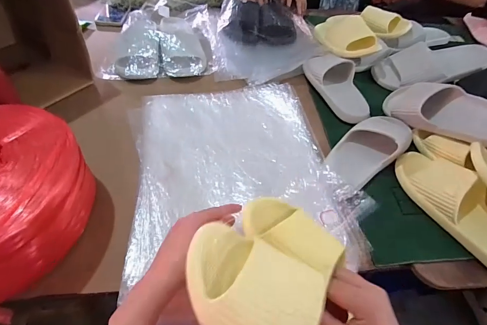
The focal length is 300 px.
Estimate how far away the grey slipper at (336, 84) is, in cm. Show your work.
Opposite edges: (326, 53), (350, 124)
Actual size across the line of sight ≈ 18.5 cm
Size in pixels = √((350 − 326)² + (124 − 53)²) = 75 px
Depth = focal length × actual size ÷ size in pixels = 300 × 18.5 ÷ 75 = 74.0 cm
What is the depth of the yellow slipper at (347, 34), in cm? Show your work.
Opposite edges: (314, 36), (376, 36)
Actual size across the line of sight ≈ 17.9 cm
Size in pixels = 376 − 314 = 62 px
Depth = focal length × actual size ÷ size in pixels = 300 × 17.9 ÷ 62 = 86.6 cm
